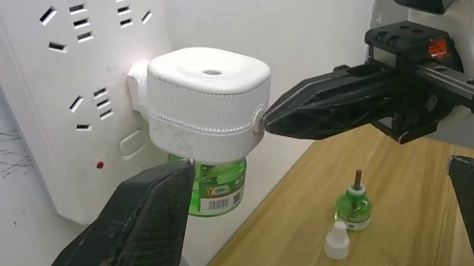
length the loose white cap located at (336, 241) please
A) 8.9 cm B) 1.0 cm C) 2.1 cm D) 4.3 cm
D

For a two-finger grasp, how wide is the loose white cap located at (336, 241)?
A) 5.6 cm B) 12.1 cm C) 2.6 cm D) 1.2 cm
C

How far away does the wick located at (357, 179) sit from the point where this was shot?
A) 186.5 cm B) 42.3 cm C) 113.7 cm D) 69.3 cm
B

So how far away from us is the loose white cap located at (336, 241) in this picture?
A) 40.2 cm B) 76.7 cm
A

